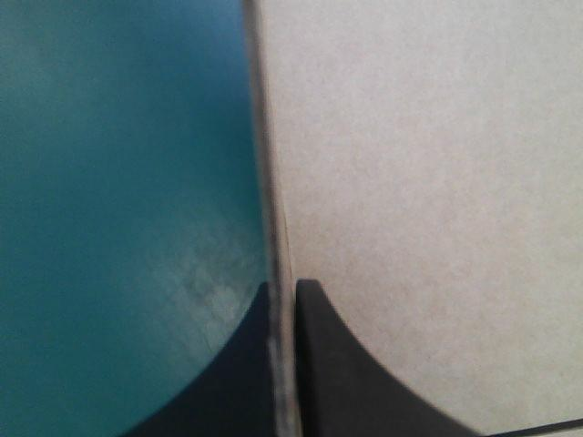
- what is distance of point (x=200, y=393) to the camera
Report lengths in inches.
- Approximately 2.7 in
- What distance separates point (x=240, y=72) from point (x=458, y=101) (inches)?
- Approximately 3.1 in
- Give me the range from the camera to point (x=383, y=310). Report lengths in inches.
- Approximately 6.9 in
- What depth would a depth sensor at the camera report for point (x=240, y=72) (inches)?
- Approximately 6.5 in
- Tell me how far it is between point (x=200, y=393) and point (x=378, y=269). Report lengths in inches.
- Approximately 4.5 in
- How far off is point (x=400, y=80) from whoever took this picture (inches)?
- Approximately 6.3 in
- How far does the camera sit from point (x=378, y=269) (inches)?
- Approximately 6.8 in
